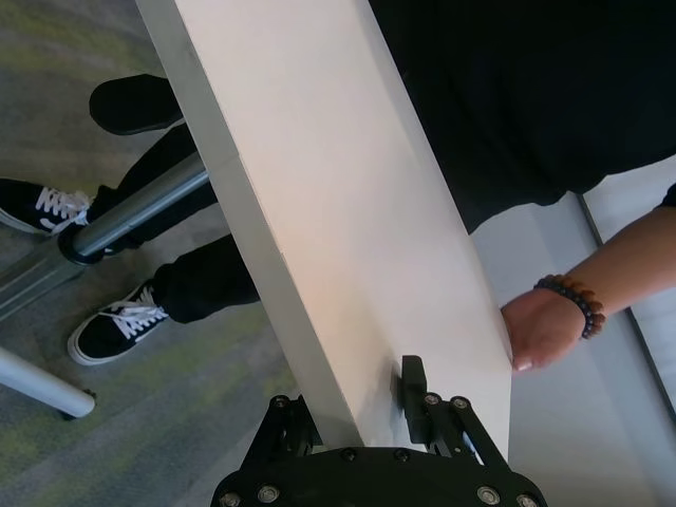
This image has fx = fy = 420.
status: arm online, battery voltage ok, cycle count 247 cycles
> What's the distance from my viewpoint to the surface at column 185, row 246? Use millimeters. Just the number.
1195
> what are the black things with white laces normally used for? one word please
walking
> depth check: the silver metal leg at column 138, row 206 vs the surface at column 419, row 34, which is farther
surface at column 419, row 34
> Say the depth of the surface at column 495, row 101. Use millimeters. Just the number.
483
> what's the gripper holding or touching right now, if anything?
its jaws are on either side of the edge of a white tabletop, but it's not clear if they're touching it.
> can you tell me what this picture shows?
a black gripper is at the edge of a white table, with a person in dark clothes standing by it and resting a hand on it.
> depth of the surface at column 646, row 329
Use millimeters. Just the number.
1174
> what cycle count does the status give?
the cycle count is 247 cycles.
